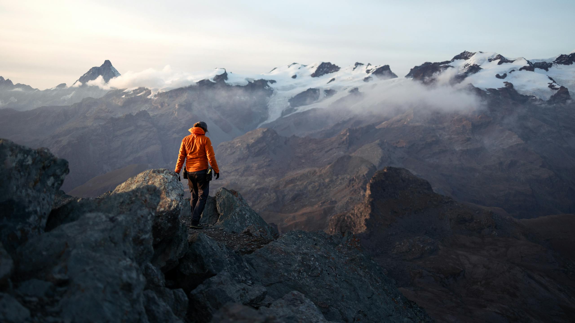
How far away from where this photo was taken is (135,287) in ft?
13.4

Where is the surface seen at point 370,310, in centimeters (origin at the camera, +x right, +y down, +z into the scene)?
(213, 383, 891)

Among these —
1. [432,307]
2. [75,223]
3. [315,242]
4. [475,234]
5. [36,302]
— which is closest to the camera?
[36,302]

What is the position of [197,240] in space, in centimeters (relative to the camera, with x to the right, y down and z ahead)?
(-173, 152, 673)

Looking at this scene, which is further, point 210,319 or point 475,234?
point 475,234

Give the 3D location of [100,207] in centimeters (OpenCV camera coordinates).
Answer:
(-290, 72, 541)

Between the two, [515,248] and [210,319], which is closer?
[210,319]

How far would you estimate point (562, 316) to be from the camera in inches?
1474

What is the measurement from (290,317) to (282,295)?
2.19 meters

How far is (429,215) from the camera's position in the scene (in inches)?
2397

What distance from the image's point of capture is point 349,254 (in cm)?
1176

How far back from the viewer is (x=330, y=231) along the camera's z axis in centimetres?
6072

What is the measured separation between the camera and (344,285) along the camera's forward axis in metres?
9.06

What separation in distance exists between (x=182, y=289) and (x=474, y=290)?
46.8 m

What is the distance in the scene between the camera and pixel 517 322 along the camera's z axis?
3428cm

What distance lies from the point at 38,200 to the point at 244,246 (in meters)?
5.51

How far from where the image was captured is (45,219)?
15.9ft

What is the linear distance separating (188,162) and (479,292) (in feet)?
147

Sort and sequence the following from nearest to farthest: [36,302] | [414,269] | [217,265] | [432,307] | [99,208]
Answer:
[36,302]
[99,208]
[217,265]
[432,307]
[414,269]

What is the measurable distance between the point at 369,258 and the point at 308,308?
676 centimetres

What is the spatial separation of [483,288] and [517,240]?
17340 millimetres

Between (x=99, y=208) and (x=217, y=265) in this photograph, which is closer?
(x=99, y=208)

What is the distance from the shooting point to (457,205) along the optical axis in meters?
62.5
